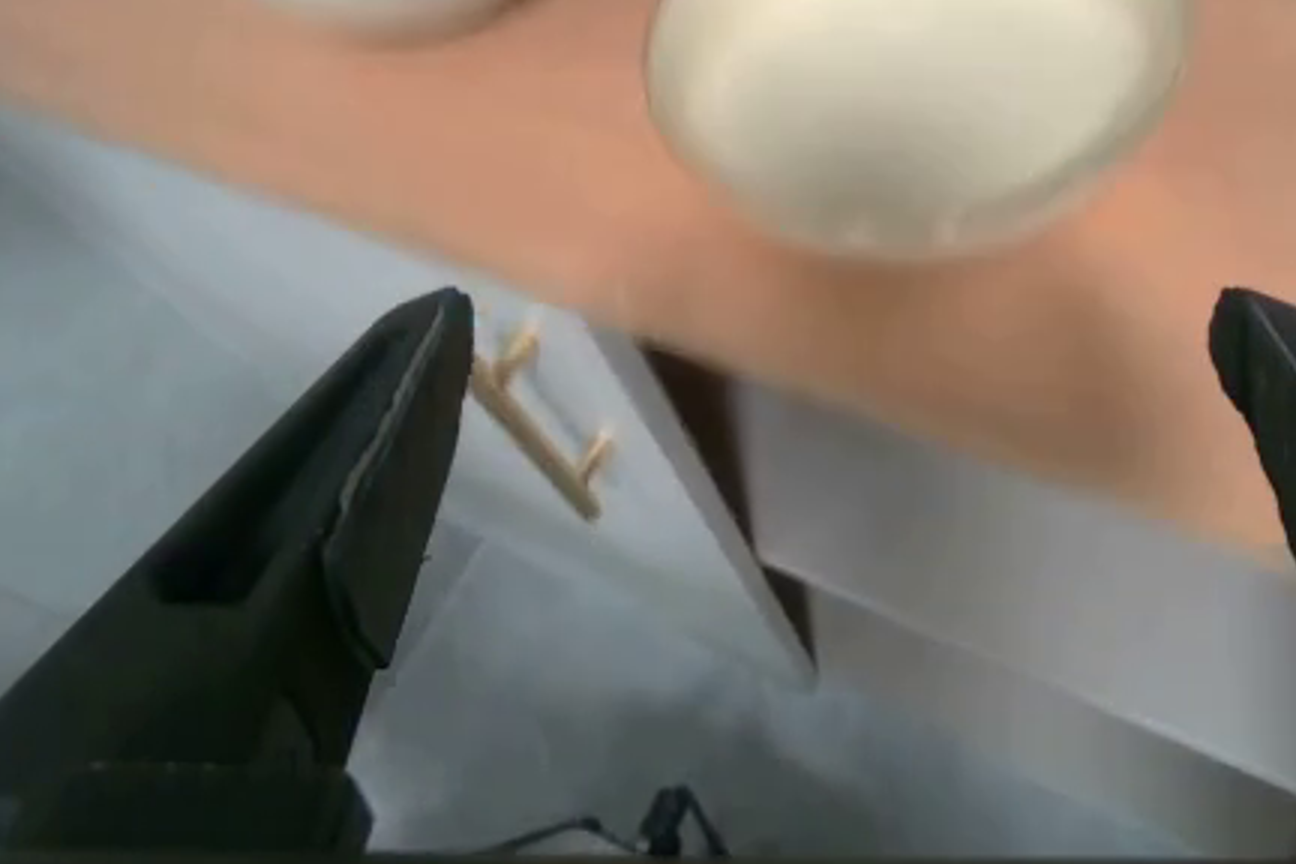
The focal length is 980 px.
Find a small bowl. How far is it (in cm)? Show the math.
Pixel: (916, 43)
Opposite edges: (646, 58), (1180, 58)
Span in the image = 1180 - 646 = 534 px
Actual span: about 15.1 cm
Distance from the camera = focal length * actual span / span in the image = 980 * 15.1 / 534 = 27.7 cm
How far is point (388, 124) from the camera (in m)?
0.306
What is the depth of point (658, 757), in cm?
91.3
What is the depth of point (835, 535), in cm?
55.2
